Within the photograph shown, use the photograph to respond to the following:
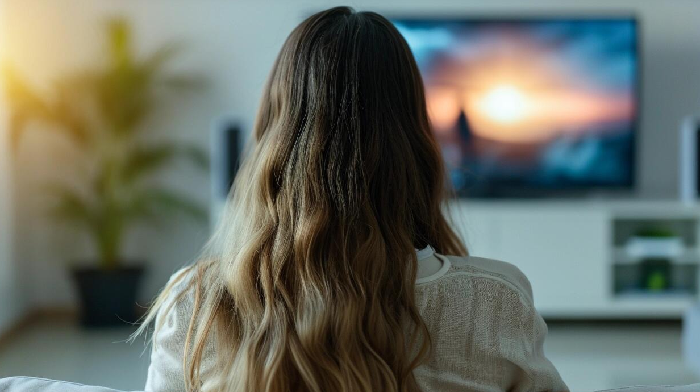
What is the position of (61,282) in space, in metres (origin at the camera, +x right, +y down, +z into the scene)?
(-1.55, 0.46, 4.00)

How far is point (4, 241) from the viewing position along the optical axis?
3713 mm

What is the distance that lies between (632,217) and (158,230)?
2.51 metres

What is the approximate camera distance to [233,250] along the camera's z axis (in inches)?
36.0

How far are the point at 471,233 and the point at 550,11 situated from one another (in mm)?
1311

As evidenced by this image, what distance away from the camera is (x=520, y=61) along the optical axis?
3.77m

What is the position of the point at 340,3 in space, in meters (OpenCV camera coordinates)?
(-0.05, -1.02, 3.93)

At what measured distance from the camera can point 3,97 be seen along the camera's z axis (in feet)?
12.0

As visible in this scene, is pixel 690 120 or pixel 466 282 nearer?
pixel 466 282

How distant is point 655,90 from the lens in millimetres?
3972

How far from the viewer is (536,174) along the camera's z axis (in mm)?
3825

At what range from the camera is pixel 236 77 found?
3.99m

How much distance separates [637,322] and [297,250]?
134 inches

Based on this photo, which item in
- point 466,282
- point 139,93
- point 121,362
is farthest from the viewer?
point 139,93

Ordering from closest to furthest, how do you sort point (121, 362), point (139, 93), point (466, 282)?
1. point (466, 282)
2. point (121, 362)
3. point (139, 93)

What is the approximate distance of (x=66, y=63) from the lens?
12.8 feet

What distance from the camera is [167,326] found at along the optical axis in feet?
2.97

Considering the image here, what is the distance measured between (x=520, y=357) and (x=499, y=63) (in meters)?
3.11

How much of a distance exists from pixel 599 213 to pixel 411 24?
1322 mm

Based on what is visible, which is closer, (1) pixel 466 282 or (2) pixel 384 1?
(1) pixel 466 282

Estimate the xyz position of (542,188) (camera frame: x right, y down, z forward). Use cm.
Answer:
(100, -4, 384)

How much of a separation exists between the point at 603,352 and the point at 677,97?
1.54m

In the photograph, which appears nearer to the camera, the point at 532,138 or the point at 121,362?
the point at 121,362
